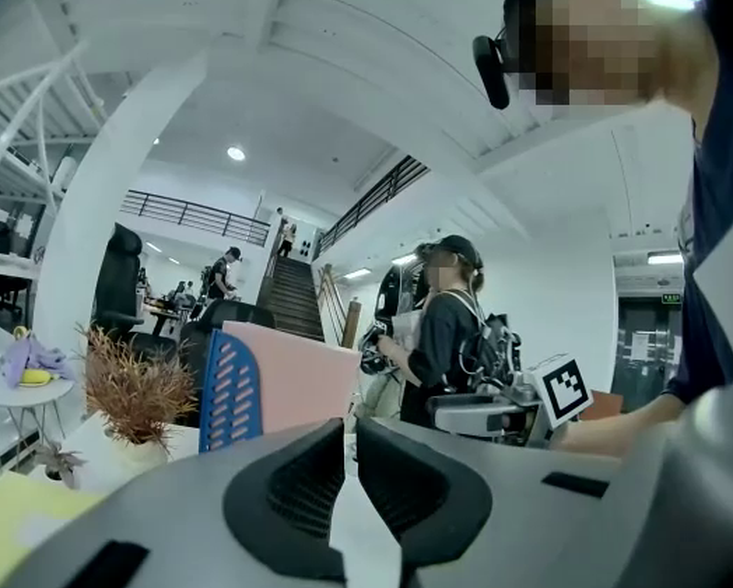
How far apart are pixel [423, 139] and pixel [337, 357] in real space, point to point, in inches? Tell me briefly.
Roughly 70.5 inches.
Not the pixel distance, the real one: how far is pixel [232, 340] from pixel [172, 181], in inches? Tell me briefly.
Somewhere around 270.1 inches.
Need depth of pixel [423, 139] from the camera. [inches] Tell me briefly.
Looks like 57.0 inches.
